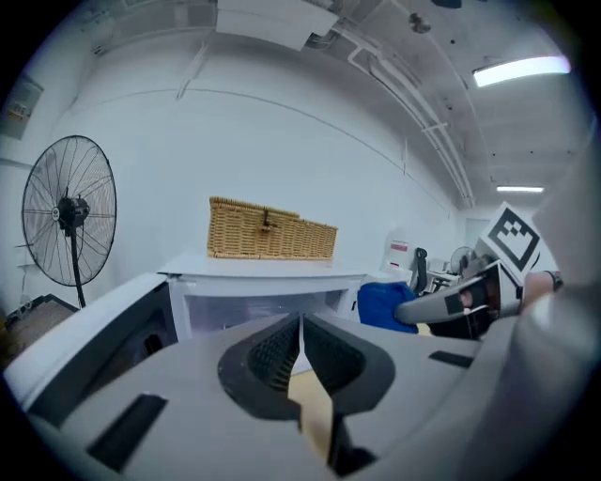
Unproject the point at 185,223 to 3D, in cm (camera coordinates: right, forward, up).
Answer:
(-81.2, 83.9, 14.0)

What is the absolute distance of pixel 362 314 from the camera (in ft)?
0.540

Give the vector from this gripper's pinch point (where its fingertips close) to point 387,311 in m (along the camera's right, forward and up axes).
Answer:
(0.096, 0.035, -0.029)

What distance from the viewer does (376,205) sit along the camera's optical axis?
151.2 centimetres

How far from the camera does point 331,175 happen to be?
1244 mm

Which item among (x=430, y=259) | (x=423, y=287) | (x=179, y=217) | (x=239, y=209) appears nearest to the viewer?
(x=239, y=209)

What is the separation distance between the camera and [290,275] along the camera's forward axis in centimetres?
20.7

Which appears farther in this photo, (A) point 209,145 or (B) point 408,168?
(B) point 408,168

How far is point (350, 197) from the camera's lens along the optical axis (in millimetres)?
1356

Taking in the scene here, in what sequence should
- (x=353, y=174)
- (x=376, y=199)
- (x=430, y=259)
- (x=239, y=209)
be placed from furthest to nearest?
(x=430, y=259) > (x=376, y=199) > (x=353, y=174) > (x=239, y=209)

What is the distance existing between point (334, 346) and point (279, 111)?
5.081 feet

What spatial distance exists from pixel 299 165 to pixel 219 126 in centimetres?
72.6

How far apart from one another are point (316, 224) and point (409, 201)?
7.500 feet

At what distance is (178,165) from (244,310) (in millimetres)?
1094

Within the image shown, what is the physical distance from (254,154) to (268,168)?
0.157m

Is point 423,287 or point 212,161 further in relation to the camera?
point 423,287

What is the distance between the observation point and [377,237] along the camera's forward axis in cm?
157.0

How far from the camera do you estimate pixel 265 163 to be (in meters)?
1.009

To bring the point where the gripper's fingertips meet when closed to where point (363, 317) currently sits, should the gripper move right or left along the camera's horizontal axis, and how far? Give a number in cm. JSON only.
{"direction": "right", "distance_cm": 7.3}

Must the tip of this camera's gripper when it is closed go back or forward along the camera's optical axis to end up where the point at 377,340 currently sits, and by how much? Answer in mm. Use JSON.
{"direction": "back", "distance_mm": 50}

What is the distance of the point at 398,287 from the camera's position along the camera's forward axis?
157 millimetres

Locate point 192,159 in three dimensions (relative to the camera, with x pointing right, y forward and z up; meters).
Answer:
(-0.778, 0.796, 0.607)

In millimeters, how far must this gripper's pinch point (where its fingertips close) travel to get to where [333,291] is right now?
221

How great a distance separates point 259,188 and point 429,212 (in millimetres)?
3003

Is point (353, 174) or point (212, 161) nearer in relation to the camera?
point (212, 161)

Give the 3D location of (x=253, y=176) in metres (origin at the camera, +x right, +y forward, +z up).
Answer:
(-0.358, 0.986, 0.505)

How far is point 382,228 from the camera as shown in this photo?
1594 mm
